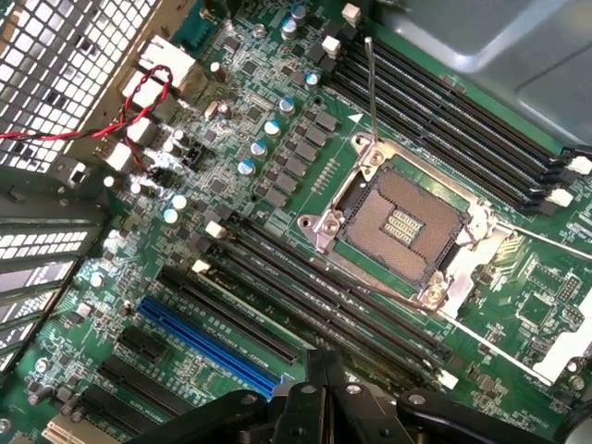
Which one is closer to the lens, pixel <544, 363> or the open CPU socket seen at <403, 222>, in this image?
Pixel <544, 363> is in front.
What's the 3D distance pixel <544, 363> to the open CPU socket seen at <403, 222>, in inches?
About 3.7 inches, straight-line.
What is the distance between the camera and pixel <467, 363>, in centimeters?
Depth: 21.0 centimeters.
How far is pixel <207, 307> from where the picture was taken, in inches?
Around 7.9 inches.
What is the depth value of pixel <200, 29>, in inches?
It's 7.9 inches away.
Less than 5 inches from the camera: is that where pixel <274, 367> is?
No
